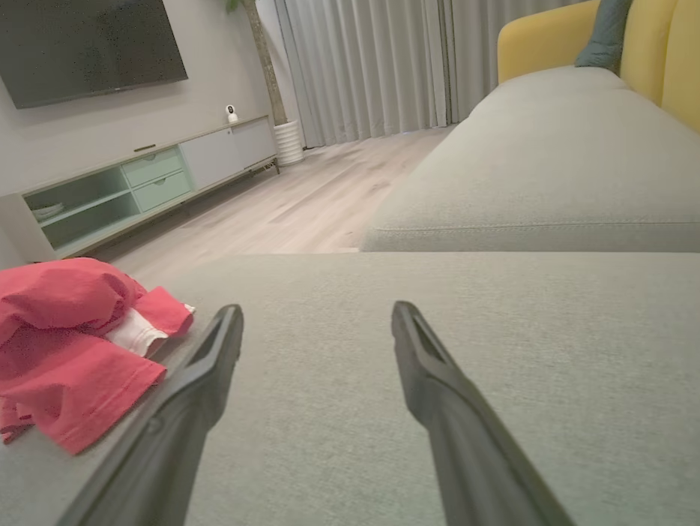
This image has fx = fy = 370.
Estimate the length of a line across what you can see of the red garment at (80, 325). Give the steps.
Real size ≈ 14.3 cm
Endpoints: (36, 424), (108, 265)
Size in pixels = √((108 − 36)² + (424 − 265)²) = 175 px
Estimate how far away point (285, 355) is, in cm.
30.0
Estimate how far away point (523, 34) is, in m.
2.173
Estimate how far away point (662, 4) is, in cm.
108.7
